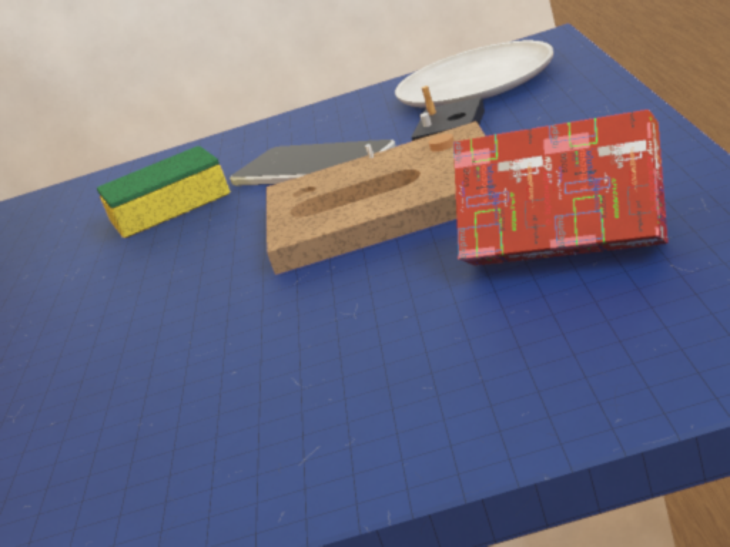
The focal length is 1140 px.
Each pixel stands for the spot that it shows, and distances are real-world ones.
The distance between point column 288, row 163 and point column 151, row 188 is 12.3 centimetres.
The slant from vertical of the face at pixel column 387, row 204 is 90°.
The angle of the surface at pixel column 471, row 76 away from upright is 90°.
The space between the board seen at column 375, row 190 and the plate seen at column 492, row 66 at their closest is 9.6 centimetres.
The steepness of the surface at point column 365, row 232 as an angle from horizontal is 90°.
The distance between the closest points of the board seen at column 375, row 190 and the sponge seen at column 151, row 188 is 8.0 centimetres.
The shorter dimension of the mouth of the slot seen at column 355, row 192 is 3.8 centimetres.
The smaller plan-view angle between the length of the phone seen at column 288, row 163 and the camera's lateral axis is 35°.
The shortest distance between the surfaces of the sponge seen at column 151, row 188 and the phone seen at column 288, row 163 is 0.8 centimetres.
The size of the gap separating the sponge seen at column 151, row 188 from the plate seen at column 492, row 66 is 18.8 centimetres.
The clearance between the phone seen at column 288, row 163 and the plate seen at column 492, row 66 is 7.1 centimetres.
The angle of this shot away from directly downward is 67°.
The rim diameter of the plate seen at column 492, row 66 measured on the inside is 14.7 centimetres.
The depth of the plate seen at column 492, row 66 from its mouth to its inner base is 1.0 centimetres.
